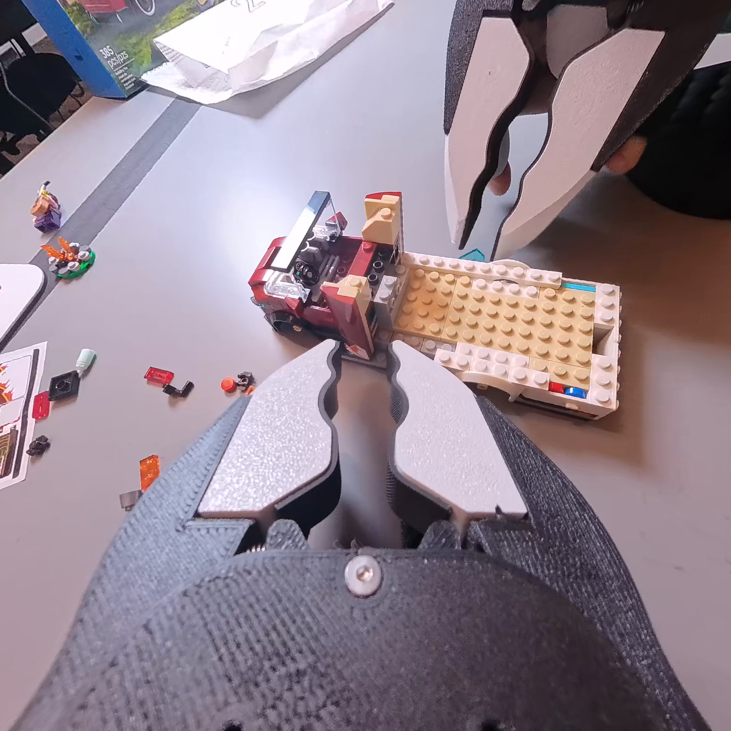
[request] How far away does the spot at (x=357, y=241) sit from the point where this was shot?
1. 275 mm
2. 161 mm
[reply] 2
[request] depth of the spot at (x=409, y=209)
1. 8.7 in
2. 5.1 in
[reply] 1
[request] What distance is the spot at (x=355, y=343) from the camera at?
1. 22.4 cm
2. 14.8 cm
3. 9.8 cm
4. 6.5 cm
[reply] 2
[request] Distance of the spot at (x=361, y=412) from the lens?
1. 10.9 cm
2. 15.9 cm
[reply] 2
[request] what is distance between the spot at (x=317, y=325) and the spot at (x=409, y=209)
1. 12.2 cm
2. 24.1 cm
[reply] 1
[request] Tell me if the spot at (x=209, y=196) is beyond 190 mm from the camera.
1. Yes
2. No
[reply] 1
